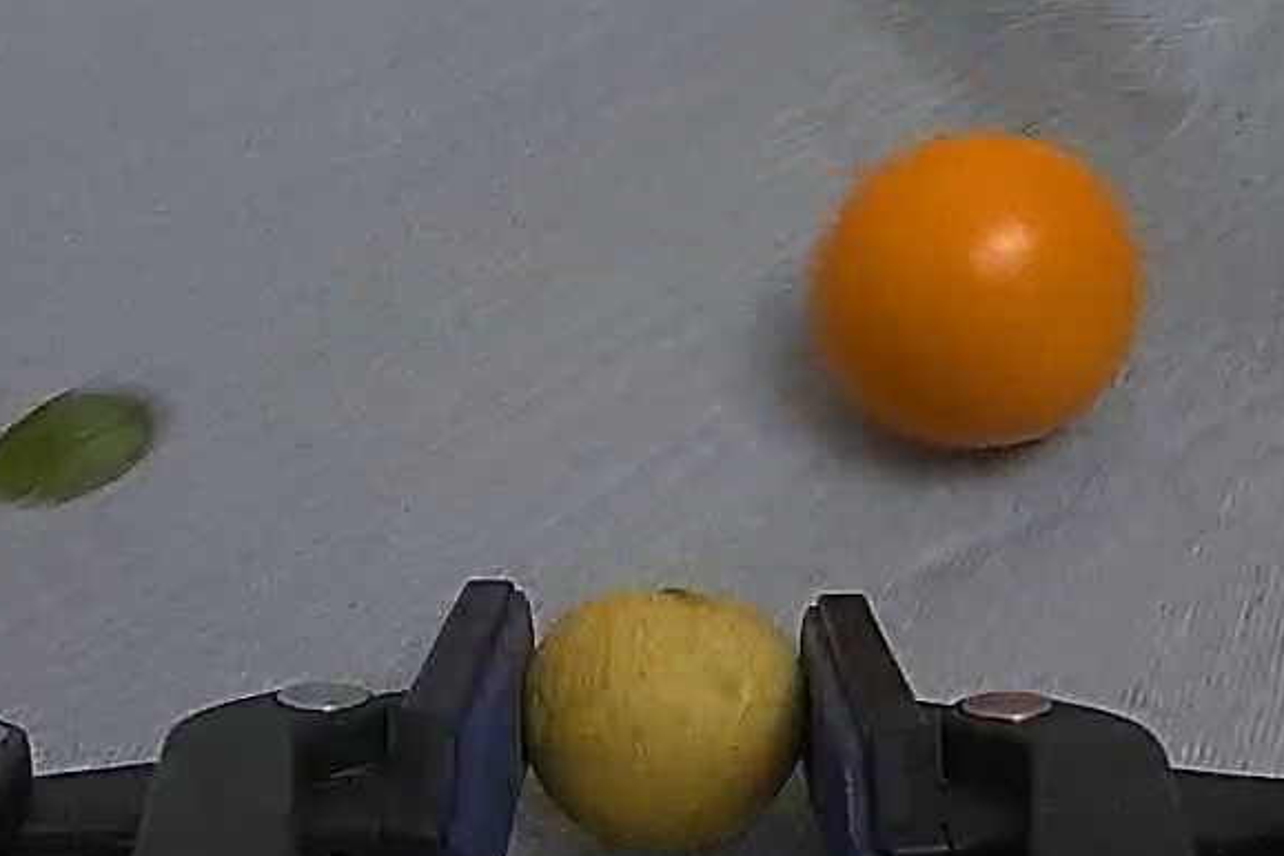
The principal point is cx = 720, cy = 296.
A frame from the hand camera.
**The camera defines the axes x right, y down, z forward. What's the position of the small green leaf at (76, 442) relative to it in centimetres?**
[-8.5, 2.8, 22.7]

